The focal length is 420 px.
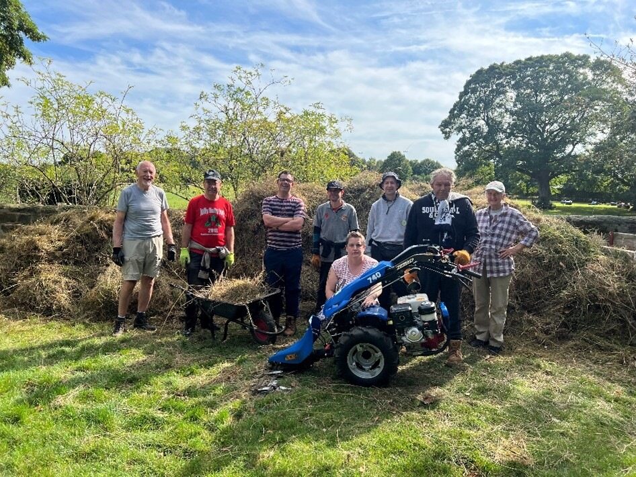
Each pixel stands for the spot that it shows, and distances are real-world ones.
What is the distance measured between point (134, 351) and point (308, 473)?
271 cm

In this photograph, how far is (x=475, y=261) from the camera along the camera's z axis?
4.46 metres

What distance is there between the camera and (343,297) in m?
3.48

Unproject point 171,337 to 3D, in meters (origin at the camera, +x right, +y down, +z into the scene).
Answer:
(-1.70, 1.15, 4.81)

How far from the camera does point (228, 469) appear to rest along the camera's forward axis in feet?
7.82

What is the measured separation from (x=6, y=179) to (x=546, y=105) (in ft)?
119

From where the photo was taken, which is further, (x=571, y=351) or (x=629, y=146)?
(x=629, y=146)

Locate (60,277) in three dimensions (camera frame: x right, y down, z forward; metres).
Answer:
(-3.69, 0.56, 5.96)

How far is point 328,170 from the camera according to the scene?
29.8 feet

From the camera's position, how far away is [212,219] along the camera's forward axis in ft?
15.9

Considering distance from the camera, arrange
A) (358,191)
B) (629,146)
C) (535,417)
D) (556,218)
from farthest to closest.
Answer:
1. (629,146)
2. (358,191)
3. (556,218)
4. (535,417)

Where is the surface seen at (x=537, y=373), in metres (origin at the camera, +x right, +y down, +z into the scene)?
(2.03, 1.25, 3.85)

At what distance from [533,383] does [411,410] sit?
1.31 m

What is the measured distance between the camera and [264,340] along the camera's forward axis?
4590 mm

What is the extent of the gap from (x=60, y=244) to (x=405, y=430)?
19.4 feet

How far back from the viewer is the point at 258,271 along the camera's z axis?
666 centimetres

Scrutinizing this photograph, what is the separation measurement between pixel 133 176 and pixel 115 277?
3138 mm

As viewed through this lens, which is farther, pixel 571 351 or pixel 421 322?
pixel 571 351

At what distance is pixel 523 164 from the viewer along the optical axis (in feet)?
110

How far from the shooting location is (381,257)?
4.69 metres

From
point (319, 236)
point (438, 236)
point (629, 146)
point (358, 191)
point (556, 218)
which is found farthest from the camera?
point (629, 146)

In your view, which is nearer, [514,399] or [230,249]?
[514,399]

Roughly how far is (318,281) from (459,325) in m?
2.79
